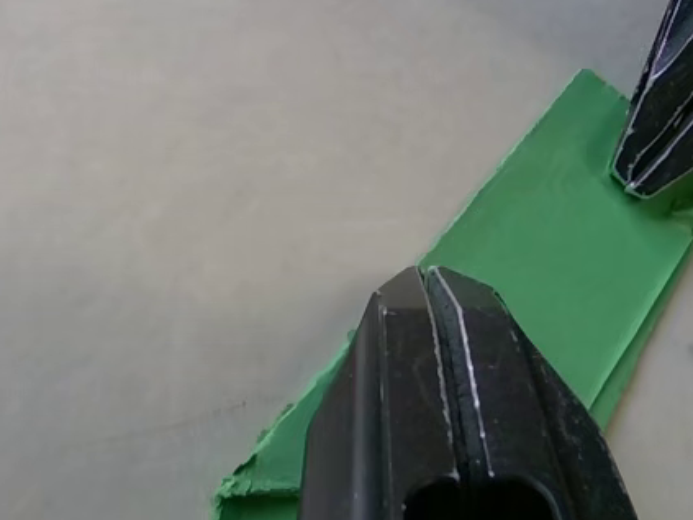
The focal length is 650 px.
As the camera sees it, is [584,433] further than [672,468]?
No

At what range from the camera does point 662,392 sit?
10.2 centimetres

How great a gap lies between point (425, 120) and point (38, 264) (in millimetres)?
70

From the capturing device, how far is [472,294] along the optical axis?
8.2 centimetres

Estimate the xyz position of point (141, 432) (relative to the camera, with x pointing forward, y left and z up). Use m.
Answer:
(0.087, 0.027, -0.023)

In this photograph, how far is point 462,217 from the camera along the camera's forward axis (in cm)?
11.0

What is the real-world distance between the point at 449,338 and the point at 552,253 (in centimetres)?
4.5

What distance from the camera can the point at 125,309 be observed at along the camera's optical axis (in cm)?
9.5

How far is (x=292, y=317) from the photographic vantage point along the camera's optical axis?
9.8 centimetres

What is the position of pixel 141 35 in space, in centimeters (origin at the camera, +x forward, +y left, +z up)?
(12.1, 3.8, 4.2)

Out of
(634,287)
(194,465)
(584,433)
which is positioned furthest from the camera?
(634,287)

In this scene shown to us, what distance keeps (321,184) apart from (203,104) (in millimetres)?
26

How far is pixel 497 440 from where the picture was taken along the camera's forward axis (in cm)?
6.1

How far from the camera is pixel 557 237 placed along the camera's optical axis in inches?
4.34

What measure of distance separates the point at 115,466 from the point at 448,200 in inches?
2.61

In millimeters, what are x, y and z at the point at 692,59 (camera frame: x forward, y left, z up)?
(110, -61, 35)

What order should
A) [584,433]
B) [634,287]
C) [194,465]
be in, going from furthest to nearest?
[634,287]
[194,465]
[584,433]

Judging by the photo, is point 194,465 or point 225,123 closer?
point 194,465

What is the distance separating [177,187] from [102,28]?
0.127 ft

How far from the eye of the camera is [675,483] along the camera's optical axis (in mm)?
94

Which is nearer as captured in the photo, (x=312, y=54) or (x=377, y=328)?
(x=377, y=328)

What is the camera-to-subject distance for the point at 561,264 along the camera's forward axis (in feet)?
0.356

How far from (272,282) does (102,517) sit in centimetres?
3.9
